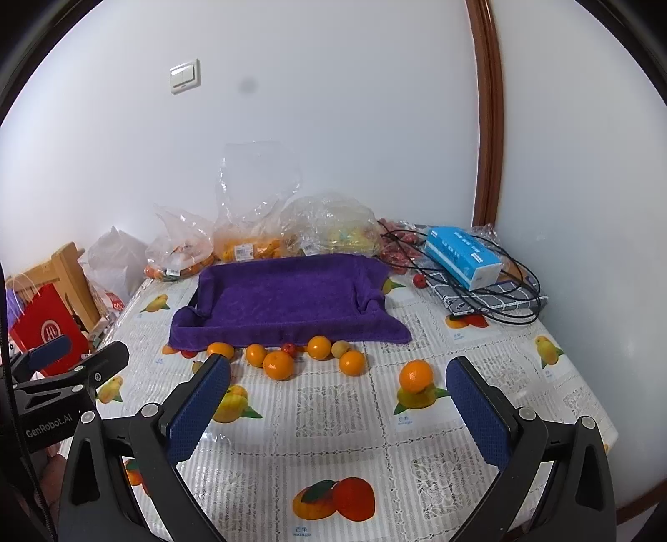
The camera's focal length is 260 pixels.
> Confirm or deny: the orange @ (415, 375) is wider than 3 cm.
yes
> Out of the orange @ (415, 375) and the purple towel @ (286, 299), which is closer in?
the orange
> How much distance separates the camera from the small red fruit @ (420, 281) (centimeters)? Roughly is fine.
47 cm
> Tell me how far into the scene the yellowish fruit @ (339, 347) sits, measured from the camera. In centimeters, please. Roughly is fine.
34 cm
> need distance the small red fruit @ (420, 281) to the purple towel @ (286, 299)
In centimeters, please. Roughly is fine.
25 cm
